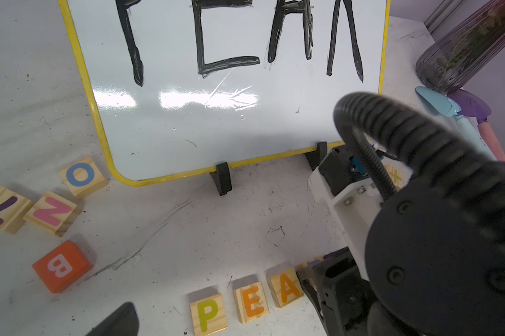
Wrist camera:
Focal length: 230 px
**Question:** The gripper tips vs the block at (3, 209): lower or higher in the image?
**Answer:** Lower.

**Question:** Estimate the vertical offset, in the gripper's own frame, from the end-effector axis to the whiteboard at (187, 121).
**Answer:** 3.7 cm up.

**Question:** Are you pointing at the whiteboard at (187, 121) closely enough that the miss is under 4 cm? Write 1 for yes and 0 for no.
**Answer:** 0

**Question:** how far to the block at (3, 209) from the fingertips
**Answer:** 24.6 cm.

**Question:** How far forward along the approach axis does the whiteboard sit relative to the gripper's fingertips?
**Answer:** 17.7 cm.

